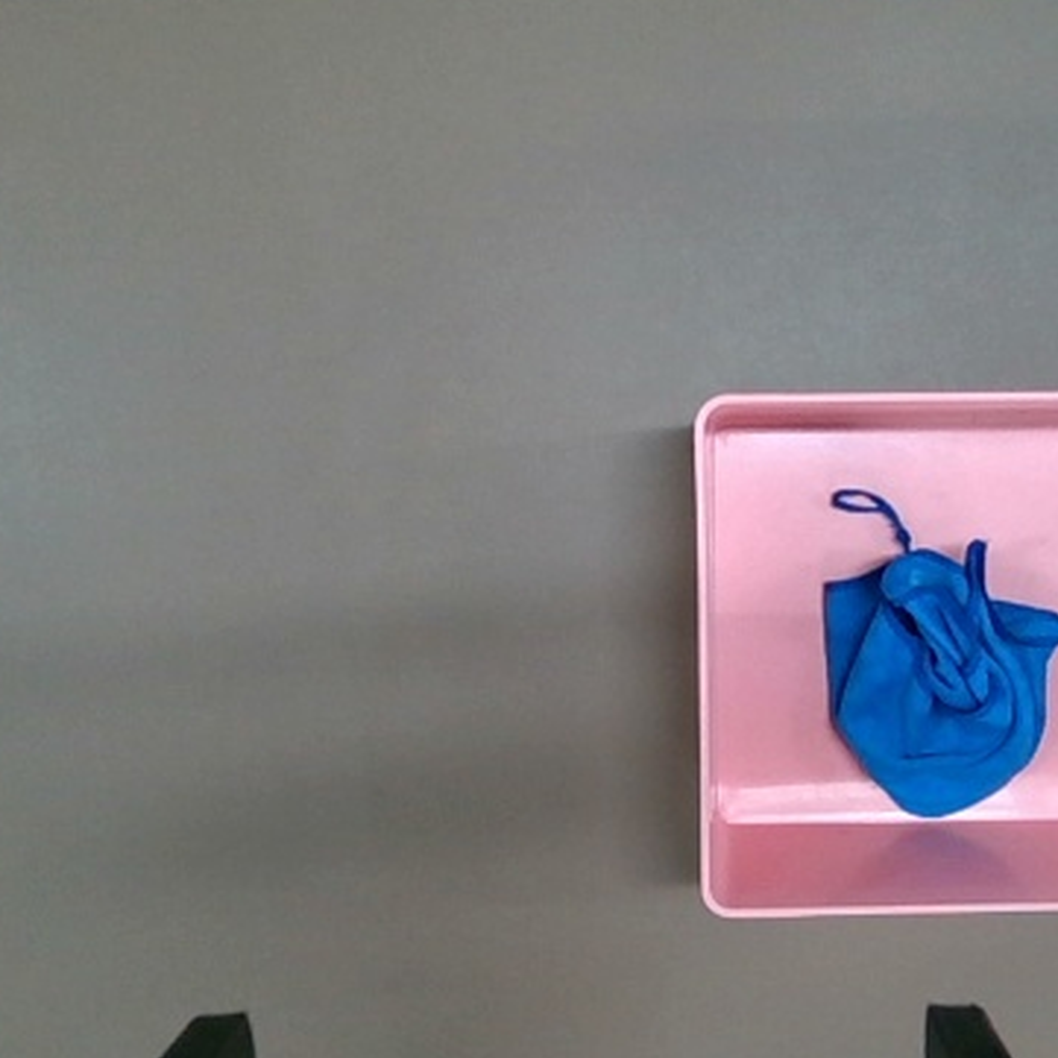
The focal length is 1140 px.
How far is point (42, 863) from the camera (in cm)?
63.2
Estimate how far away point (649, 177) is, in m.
0.568
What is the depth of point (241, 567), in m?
0.603
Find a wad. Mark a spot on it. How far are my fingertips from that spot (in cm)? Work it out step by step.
Where the fingertips would meet: pixel (591, 1030), depth: about 16.4 cm
Wad: pixel (942, 684), depth: about 56.8 cm
Forward = object depth - fingertip depth = 56.8 - 16.4 = 40.4 cm
Right of the fingertips: about 14.9 cm
Down from the fingertips: about -2.6 cm
Straight-line distance = sqrt(forward^2 + right^2 + down^2) = sqrt(40.4^2 + 14.9^2 + (-2.6)^2) = 43.1 cm
